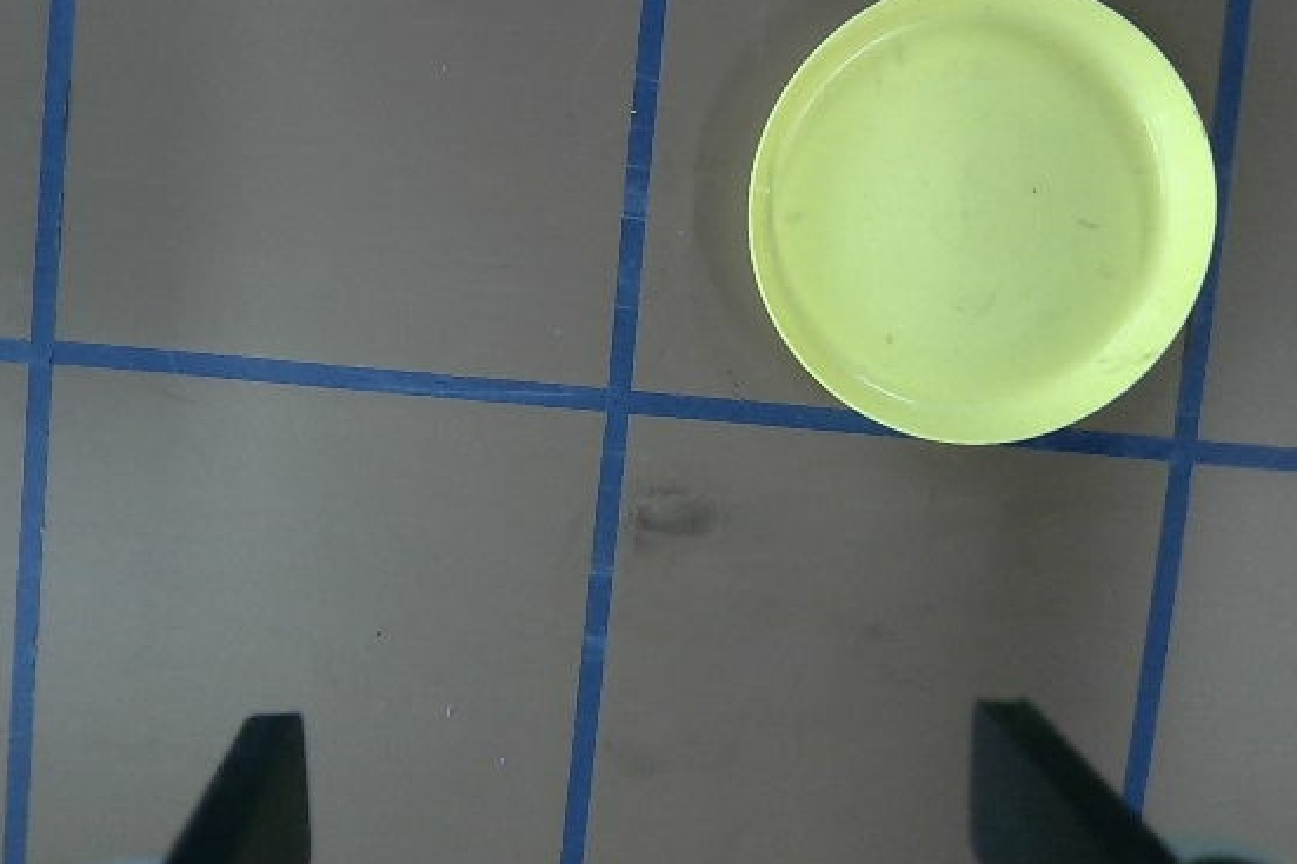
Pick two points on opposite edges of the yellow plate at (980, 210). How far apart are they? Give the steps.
Real size ≈ 18.7 cm
Opposite edges: (747, 209), (1215, 209)
Size in pixels = 1215 - 747 = 468 px
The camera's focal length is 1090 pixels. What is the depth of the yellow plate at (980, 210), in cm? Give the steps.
Distance from the camera = focal length * real size / size in pixels = 1090 * 18.7 / 468 = 43.6 cm
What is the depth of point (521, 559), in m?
0.464
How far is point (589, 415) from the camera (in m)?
0.458
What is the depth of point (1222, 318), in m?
0.451
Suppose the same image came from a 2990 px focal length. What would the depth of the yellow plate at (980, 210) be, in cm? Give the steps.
Distance from the camera = focal length * real size / size in pixels = 2990 * 18.7 / 468 = 119.5 cm
